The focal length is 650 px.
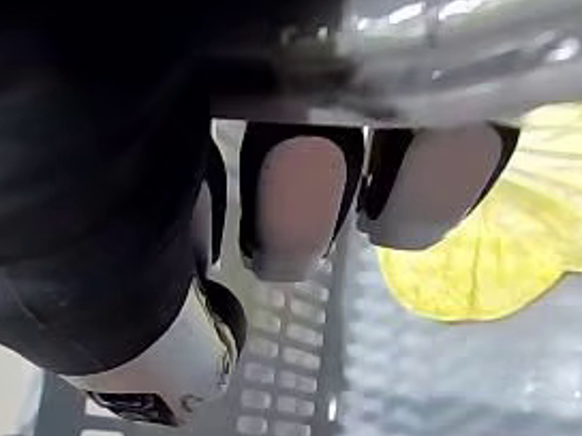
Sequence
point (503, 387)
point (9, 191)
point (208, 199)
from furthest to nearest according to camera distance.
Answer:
point (503, 387) → point (208, 199) → point (9, 191)

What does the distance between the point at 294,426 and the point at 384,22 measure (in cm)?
29.1

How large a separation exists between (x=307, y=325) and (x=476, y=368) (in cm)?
8.5

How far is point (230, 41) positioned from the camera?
0.232ft

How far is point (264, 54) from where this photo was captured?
0.072 meters

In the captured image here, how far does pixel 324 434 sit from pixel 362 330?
0.059 metres

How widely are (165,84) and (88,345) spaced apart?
0.034 meters

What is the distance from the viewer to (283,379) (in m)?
0.327

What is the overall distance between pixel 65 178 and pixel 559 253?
0.883 ft

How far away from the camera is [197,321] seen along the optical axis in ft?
0.300

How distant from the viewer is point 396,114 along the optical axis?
0.076 meters

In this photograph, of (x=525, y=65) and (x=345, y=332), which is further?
(x=345, y=332)

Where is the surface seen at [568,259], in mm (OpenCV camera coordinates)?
(112, 19, 292)

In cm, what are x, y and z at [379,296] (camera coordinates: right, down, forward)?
(4.5, 4.1, 34.6)

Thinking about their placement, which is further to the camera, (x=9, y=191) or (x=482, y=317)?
(x=482, y=317)

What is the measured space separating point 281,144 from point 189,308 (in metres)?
0.025

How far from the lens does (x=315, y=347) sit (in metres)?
0.348

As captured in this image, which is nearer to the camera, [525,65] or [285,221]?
[525,65]

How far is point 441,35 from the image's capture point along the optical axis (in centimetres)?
6.9

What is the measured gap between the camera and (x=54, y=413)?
22.7cm

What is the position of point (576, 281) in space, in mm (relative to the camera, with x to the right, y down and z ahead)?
(118, 28, 296)

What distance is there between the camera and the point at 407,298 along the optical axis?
1.095ft

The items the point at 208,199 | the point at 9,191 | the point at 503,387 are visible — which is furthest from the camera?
the point at 503,387
